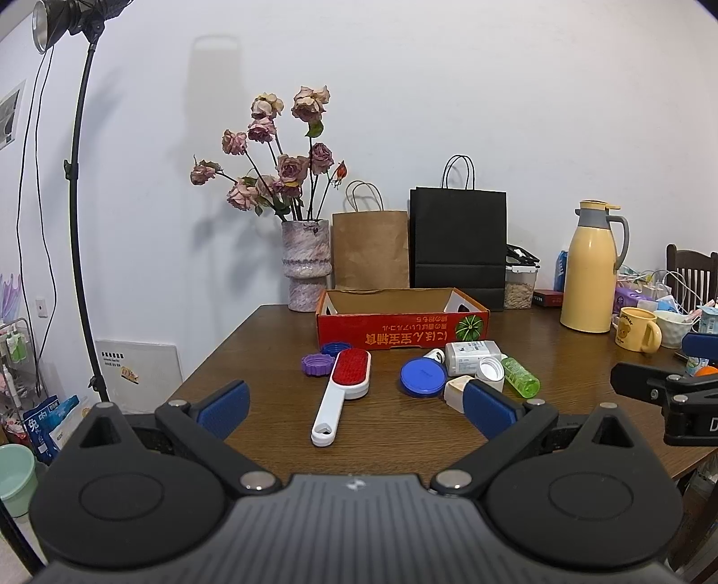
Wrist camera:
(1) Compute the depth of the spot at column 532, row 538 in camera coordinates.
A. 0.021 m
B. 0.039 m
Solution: B.
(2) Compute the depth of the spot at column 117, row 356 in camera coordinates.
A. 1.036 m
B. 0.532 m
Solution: A.
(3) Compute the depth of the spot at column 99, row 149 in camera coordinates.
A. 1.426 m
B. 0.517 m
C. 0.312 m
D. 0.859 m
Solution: D.
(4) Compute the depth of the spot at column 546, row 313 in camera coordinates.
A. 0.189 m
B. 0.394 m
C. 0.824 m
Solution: C.
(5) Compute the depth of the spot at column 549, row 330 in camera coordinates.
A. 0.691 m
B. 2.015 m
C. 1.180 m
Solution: A.
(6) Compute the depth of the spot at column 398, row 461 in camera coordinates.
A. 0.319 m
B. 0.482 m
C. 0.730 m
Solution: A.
